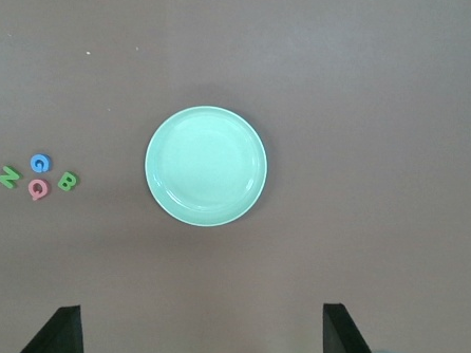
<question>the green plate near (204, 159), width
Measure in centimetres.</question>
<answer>20.0 cm</answer>
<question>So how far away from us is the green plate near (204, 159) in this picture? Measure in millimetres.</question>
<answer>689 mm</answer>
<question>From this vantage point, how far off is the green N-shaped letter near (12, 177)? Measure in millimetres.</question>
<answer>707 mm</answer>
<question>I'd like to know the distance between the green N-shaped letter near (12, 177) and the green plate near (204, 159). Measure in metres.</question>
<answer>0.338 m</answer>
